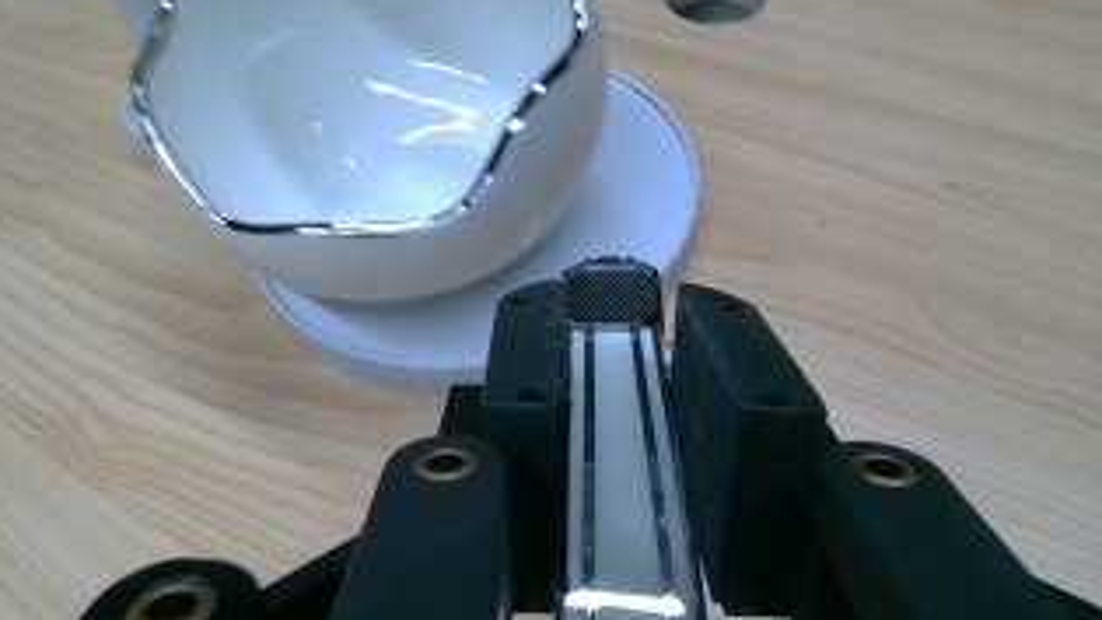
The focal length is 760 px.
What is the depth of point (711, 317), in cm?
9.4
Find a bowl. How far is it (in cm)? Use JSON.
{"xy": [372, 68], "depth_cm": 27.9}
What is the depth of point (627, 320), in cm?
12.0
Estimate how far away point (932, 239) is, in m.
0.270
